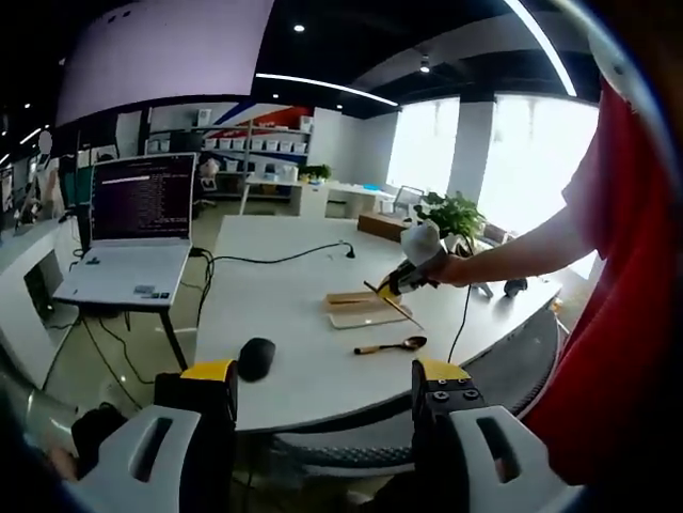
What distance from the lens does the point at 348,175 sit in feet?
18.601

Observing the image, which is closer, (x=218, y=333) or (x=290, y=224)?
(x=218, y=333)

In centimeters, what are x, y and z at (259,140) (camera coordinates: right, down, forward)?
(-178.6, -284.7, 470.2)

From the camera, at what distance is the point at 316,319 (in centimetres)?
54.1

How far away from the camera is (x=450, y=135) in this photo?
2810 millimetres

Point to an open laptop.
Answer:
(133, 230)

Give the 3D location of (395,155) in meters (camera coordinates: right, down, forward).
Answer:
(1.263, -2.126, 4.185)

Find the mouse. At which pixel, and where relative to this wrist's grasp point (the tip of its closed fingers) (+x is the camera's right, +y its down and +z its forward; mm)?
(256,357), offset (-136, 126, 237)

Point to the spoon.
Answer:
(393, 345)

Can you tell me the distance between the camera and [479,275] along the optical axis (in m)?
0.339

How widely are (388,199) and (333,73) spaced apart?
2801mm

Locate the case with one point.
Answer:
(358, 310)

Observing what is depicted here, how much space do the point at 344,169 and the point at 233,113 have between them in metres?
3.365

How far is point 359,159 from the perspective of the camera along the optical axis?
18.003ft

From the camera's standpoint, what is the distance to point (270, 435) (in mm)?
263

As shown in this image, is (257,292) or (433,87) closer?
(257,292)

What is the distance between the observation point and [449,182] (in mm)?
2880

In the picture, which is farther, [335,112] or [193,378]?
[335,112]

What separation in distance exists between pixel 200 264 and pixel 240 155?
3658mm

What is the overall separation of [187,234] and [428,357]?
0.671m

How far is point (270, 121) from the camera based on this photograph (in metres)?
4.797
